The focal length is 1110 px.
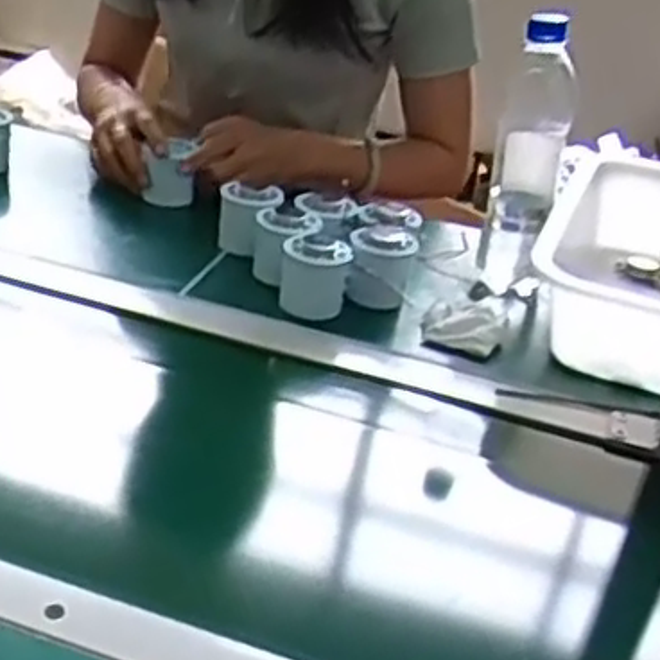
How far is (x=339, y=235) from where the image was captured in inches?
37.48

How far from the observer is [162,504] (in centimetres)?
137.6

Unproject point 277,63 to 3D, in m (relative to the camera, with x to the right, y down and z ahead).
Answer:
(-0.056, -0.278, 1.169)

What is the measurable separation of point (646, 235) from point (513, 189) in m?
0.199

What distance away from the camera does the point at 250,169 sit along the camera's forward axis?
108.8cm

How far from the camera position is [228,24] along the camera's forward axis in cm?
117.0

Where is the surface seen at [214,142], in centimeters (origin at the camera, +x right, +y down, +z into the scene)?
(-11.3, -18.2, 107.7)

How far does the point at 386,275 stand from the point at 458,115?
0.376 metres

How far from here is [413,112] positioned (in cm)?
125.1

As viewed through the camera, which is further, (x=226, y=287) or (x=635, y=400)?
(x=226, y=287)

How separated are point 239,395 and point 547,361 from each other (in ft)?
1.539

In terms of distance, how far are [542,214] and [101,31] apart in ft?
2.051

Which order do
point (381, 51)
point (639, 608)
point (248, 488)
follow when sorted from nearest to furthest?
1. point (639, 608)
2. point (381, 51)
3. point (248, 488)

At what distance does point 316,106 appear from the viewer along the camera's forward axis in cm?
121.1

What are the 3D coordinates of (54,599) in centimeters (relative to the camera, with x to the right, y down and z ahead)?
(-14.5, 14.3, 57.2)

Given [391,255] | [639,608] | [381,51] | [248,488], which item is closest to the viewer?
[639,608]

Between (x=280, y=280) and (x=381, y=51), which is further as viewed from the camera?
(x=381, y=51)

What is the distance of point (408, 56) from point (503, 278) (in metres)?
0.327

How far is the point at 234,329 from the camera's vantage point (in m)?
0.899

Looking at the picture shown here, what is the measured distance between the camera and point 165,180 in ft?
3.550

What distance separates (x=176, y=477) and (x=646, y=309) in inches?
27.05

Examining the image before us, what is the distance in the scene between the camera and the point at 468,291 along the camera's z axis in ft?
3.337
